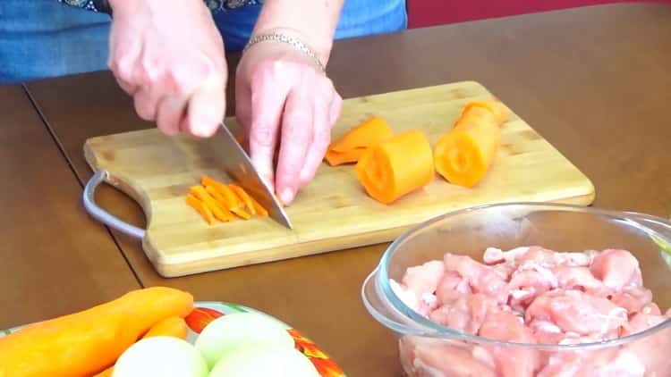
**Quick one: depth of the wooden cutting board? Answer in m. Answer in JSON.**
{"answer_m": 1.34}

**For the knife at (x=244, y=172) and the raw chicken piece at (x=577, y=312), how much farther from the camera is the first? Answer in m. Answer in JSON.**
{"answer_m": 0.30}

**What's the distance from my viewpoint to the silver bracelet at (x=285, y=40)? Answer in m. Answer in JSON.**
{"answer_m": 1.42}

**Can you tell if the spot at (x=249, y=282) is more than 2.4 m away from the camera? Answer in JSON.**
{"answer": false}

**The wooden cutting board at (x=327, y=192) is how far from the knife at (x=244, y=172)? Answer in m. Answer in JSON.**
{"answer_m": 0.07}

